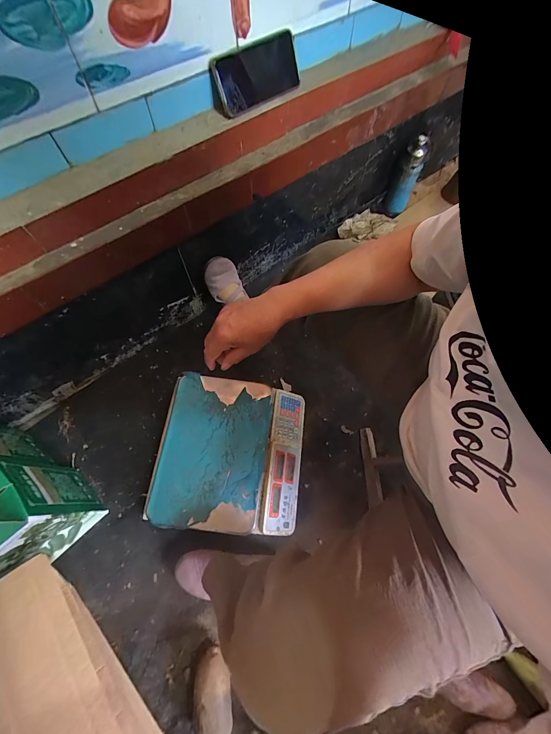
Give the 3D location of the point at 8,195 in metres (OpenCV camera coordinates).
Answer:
(-0.388, -0.249, 0.447)

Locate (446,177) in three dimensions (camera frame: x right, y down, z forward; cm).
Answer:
(60.2, -67.0, 108.2)

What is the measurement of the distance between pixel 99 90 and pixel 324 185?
1.796ft

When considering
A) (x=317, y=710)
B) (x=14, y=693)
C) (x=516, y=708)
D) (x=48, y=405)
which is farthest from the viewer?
(x=48, y=405)

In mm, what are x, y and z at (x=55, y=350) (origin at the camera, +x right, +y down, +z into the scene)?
(-478, -36, 668)

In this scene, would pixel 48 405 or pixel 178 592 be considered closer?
pixel 178 592

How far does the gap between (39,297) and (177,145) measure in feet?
1.113

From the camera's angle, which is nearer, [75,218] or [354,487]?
[75,218]

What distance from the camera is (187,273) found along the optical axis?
73.8cm

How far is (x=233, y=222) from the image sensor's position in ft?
2.277

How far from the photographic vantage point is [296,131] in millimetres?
611

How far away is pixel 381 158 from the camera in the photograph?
85.5cm

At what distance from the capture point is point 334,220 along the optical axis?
3.125 ft

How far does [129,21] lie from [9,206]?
288 millimetres

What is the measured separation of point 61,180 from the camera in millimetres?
462

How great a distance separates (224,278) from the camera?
778 mm

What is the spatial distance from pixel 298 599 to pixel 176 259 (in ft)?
2.095

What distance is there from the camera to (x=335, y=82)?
23.04 inches

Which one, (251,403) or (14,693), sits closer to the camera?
(14,693)

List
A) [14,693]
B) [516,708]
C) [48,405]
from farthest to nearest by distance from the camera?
[48,405] → [516,708] → [14,693]

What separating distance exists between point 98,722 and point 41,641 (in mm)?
131

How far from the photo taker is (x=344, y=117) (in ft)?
2.081

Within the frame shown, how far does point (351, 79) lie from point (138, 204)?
0.483 m
